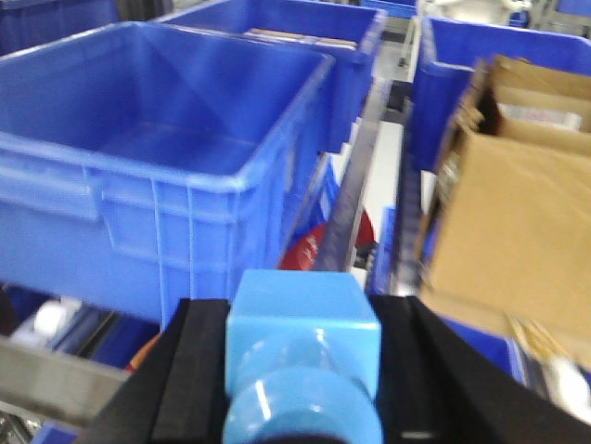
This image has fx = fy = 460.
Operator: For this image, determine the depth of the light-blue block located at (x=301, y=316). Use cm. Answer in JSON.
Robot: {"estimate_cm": 9.1}
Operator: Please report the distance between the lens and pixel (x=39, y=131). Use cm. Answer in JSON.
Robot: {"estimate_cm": 54.5}
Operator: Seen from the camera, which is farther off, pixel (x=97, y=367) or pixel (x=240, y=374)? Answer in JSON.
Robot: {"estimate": "pixel (x=97, y=367)"}
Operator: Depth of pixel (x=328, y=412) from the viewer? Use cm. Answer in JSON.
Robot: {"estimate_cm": 8.0}
